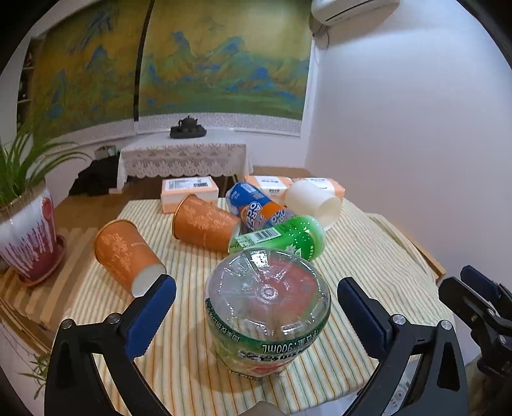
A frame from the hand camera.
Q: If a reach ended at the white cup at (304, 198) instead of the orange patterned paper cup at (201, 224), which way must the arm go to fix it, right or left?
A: Left
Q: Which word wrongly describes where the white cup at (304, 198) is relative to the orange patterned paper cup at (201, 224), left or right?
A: Left
